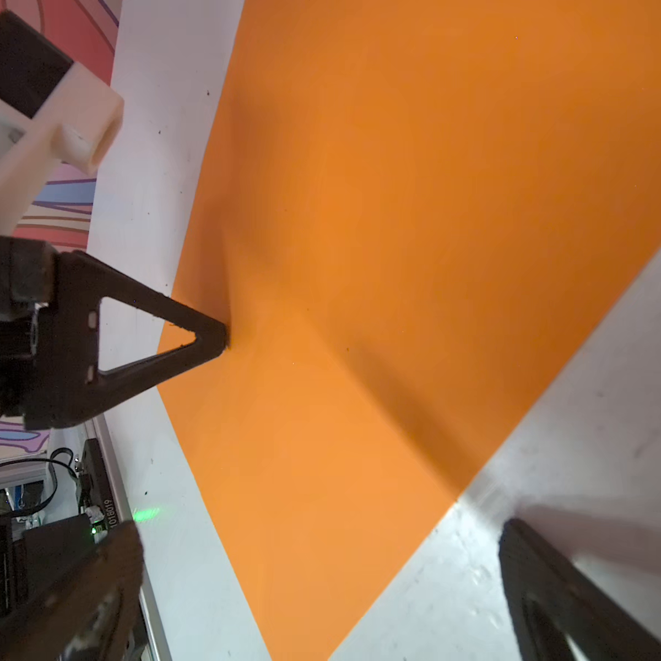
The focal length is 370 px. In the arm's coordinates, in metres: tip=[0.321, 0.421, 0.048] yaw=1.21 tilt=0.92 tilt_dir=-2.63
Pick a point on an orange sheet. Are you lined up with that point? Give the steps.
Orange sheet: at (460, 161)
Going straight down, the gripper lands at: (410, 501)
Offset right in the image ≈ 0.023 m
Offset up in the image ≈ 0.098 m
Image right, in the arm's axes = (cos(yaw), sin(yaw)) = (cos(1.21), sin(1.21)) = (0.353, 0.936)
Image up, in the arm's axes = (-sin(yaw), cos(yaw)) = (-0.936, 0.353)
Move = offset right × image right + offset up × image up = 0.023 × (0.353, 0.936) + 0.098 × (-0.936, 0.353) = (-0.084, 0.056) m
Goal = tip + move = (0.321, 0.421) + (-0.084, 0.056) = (0.237, 0.477) m
Distance to move = √((-0.084)² + 0.056²) = 0.101 m
Lined up (within 0.02 m)? 0.101 ≥ 0.02, so no
